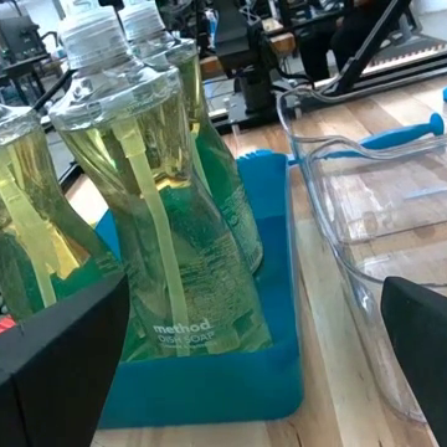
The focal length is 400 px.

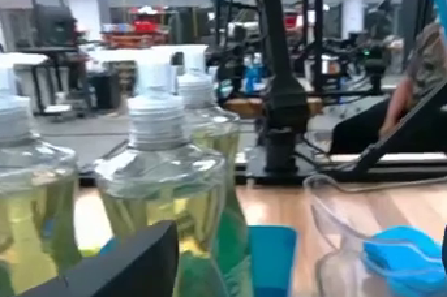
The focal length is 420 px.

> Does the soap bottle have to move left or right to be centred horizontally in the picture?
Right
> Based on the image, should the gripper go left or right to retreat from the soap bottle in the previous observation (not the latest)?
Right
